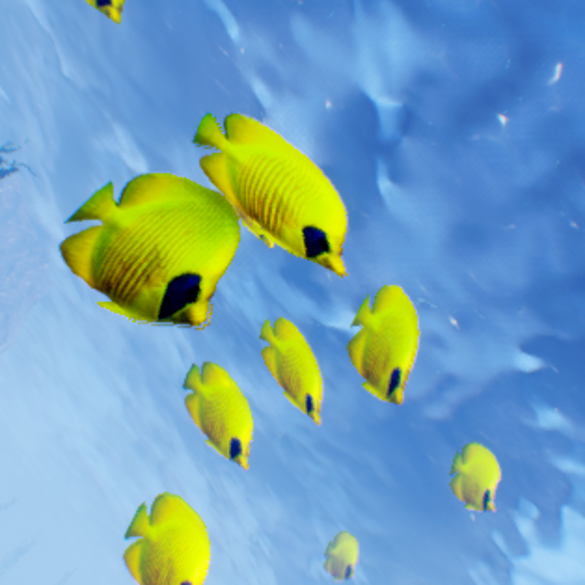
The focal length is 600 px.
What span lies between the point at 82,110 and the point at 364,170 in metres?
10.4

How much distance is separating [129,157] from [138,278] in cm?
1634

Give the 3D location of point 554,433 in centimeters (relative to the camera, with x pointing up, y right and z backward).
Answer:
(-252, 471, -1134)

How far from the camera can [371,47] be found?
9.73m

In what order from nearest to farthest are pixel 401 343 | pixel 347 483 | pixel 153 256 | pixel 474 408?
pixel 153 256 < pixel 401 343 < pixel 474 408 < pixel 347 483

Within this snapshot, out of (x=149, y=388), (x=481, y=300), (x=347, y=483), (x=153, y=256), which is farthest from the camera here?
(x=149, y=388)

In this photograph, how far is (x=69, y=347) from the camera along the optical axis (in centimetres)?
3112

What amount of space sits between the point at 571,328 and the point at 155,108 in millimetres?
10702

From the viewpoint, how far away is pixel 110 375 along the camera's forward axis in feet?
93.3

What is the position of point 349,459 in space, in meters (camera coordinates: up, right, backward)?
(-4.55, 1.50, -16.84)

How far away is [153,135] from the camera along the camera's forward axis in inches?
608

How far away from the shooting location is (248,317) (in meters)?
16.8

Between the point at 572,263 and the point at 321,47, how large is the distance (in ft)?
18.0

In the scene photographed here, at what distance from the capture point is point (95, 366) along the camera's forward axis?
96.5ft

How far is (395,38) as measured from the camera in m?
9.35

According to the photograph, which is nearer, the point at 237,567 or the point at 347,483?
the point at 347,483

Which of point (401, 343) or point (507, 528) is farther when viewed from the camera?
point (507, 528)

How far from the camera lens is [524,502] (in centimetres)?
1284

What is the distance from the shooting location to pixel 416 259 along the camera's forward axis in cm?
1144

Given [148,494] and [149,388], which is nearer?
[149,388]

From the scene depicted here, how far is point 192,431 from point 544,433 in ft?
51.9

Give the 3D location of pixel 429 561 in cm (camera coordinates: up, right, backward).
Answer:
(-715, 359, -1663)

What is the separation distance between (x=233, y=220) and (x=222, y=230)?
50 mm
